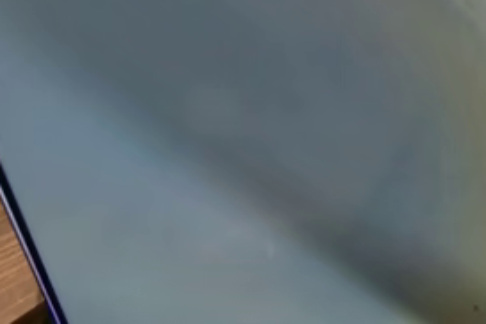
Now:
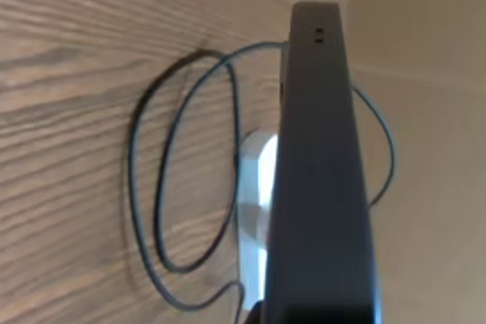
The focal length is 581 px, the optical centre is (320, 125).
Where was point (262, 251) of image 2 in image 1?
hidden
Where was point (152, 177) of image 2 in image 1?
out of view
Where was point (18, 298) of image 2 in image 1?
out of view
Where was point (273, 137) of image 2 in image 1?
out of view
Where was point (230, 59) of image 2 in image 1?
out of view
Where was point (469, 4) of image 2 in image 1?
out of view
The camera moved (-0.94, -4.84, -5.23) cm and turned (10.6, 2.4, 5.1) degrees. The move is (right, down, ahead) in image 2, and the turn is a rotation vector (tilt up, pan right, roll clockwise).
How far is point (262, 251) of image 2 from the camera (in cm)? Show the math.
Match in image 1: hidden, so can't triangulate
Estimated depth ~ 58.7 cm
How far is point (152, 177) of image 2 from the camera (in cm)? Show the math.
Match in image 1: out of view, so can't triangulate
Estimated depth ~ 38.0 cm
